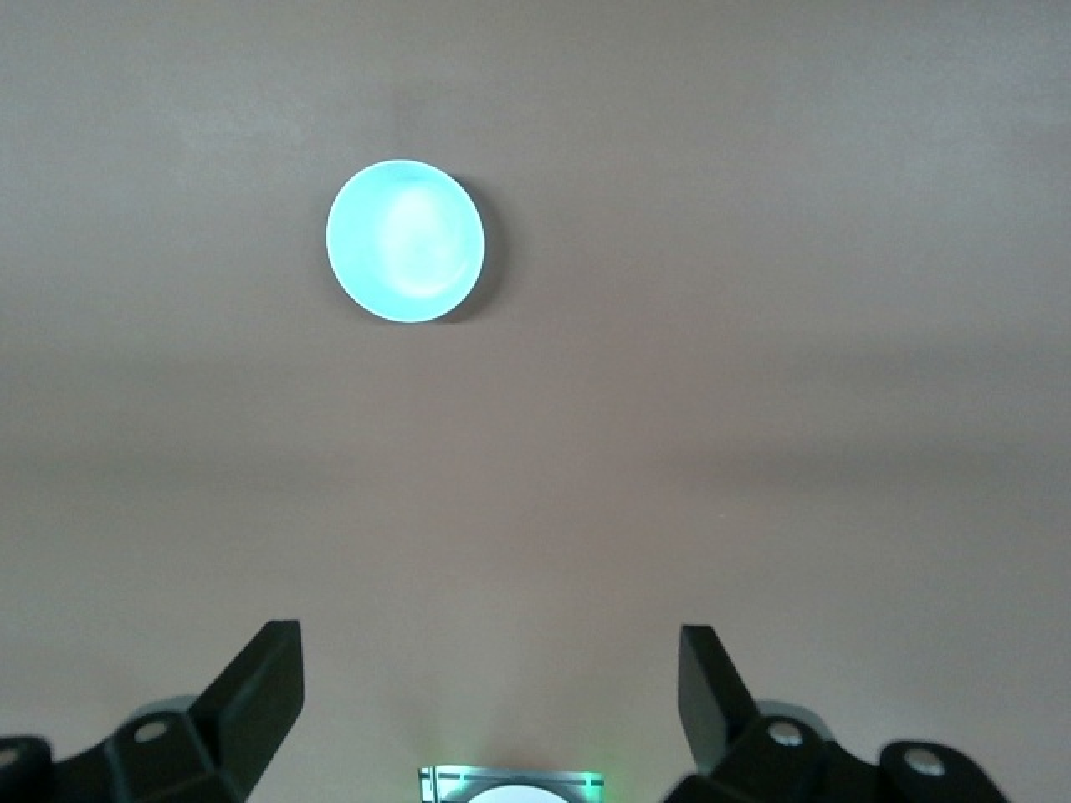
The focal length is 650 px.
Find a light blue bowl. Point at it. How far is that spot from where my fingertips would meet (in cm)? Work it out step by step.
Where the fingertips would meet: pixel (497, 639), depth ≈ 16.4 cm
Light blue bowl: pixel (404, 221), depth ≈ 52.0 cm
Ahead = object depth − fingertip depth = 52.0 − 16.4 = 35.6 cm
Right of the fingertips ≈ -9.8 cm
Down from the fingertips ≈ -20.7 cm
Straight-line distance = √(ahead² + right² + down²) = √(35.6² + (-9.8)² + (-20.7)²) = 42.3 cm
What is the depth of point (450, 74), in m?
0.49
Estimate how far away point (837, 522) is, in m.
0.58
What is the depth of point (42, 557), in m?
0.64
